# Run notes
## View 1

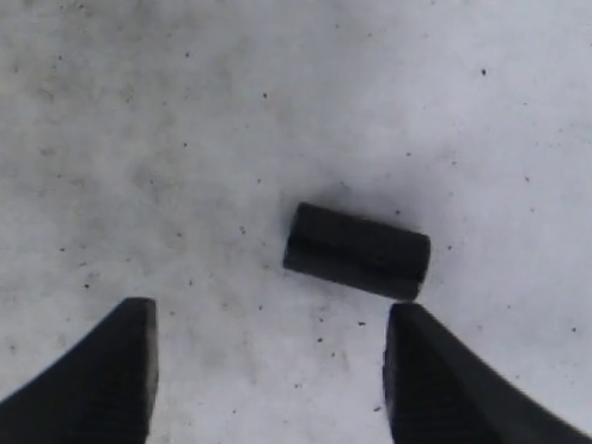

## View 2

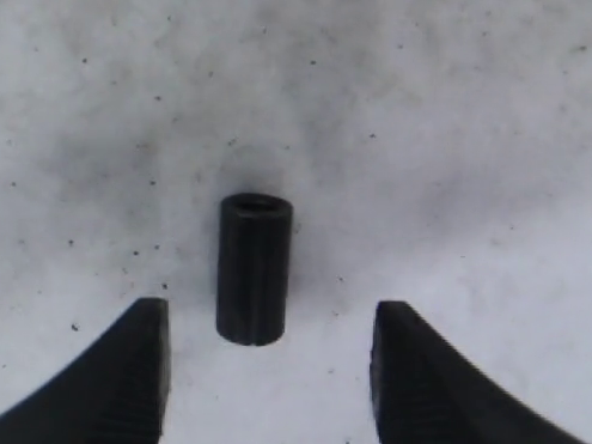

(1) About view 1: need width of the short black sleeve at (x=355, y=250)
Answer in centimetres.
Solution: 1.7 cm
